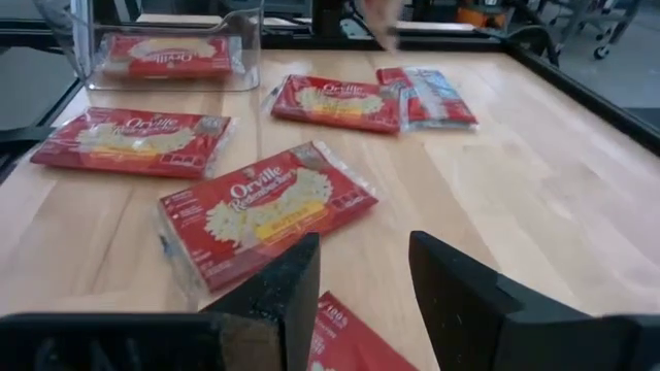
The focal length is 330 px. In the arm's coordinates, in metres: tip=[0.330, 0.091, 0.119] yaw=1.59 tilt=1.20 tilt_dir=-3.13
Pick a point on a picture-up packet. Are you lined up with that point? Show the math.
Picture-up packet: pixel (266, 210)
Going straight down, the gripper lands: below the picture
Gap right in the picture ~ -0.062 m
Gap up in the picture ~ 0.123 m
Picture right, in the arm's axes = (cos(yaw), sin(yaw)) = (cos(1.59), sin(1.59)) = (-0.019, 1.000)
Picture up, in the arm's axes = (-sin(yaw), cos(yaw)) = (-1.000, -0.019)
Move = gap right * picture right + gap up * picture up = -0.062 * (-0.019, 1.000) + 0.123 * (-1.000, -0.019) = (-0.122, -0.064) m
Target = tip + move = (0.330, 0.091) + (-0.122, -0.064) = (0.208, 0.027) m
Distance to move = sqrt((-0.122)**2 + (-0.064)**2) = 0.138 m
Lined up (within 0.02 m)? 0.138 >= 0.02, so no
